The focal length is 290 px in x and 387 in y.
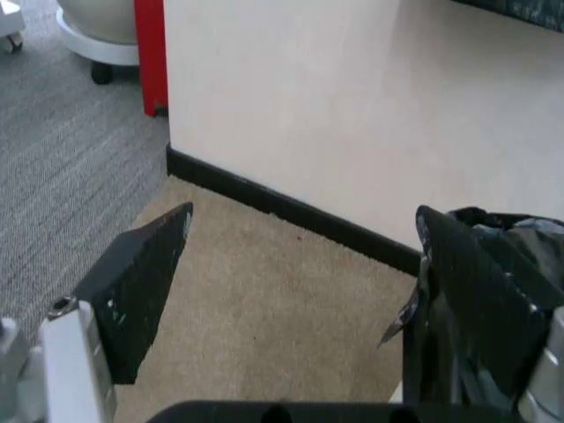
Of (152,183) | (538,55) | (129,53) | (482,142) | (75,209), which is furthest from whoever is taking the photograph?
(129,53)

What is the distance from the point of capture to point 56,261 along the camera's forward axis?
513 millimetres

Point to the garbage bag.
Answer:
(519,248)

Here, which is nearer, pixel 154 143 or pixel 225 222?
pixel 225 222

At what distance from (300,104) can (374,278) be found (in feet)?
1.068

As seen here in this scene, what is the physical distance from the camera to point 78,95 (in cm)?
83.7

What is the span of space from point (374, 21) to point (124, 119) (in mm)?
702

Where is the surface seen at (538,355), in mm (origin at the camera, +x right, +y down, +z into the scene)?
(63, 26, 70)

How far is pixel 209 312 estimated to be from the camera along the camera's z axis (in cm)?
51.0

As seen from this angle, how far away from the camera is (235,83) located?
1.847 ft

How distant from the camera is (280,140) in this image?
0.595 m

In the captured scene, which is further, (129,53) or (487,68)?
(129,53)

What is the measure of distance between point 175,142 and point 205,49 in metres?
0.193

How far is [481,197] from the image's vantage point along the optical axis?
1.743 ft

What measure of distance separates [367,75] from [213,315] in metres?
0.416

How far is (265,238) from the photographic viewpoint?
640 mm

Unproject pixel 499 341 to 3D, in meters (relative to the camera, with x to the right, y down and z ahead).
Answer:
(0.061, 0.027, 0.079)

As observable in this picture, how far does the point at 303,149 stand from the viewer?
23.24 inches
